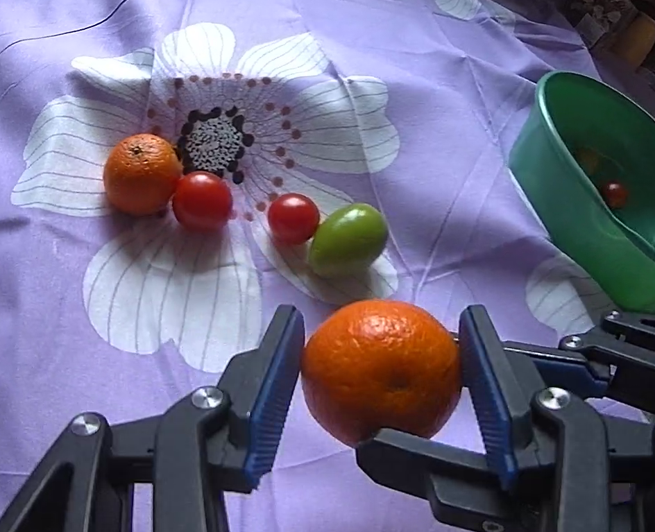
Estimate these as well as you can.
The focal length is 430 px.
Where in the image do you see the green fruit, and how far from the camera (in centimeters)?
(350, 240), 20.5 centimeters

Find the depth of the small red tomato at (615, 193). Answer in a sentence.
The estimated depth of the small red tomato at (615, 193) from the camera is 29.6 centimeters.

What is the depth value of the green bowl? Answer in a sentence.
Along the camera's viewing axis, the green bowl is 20.9 centimeters out.

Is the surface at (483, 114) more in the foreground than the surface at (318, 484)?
No.

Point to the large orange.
(381, 368)

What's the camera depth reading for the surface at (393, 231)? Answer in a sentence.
The scene depth at the surface at (393, 231) is 24.3 centimeters.

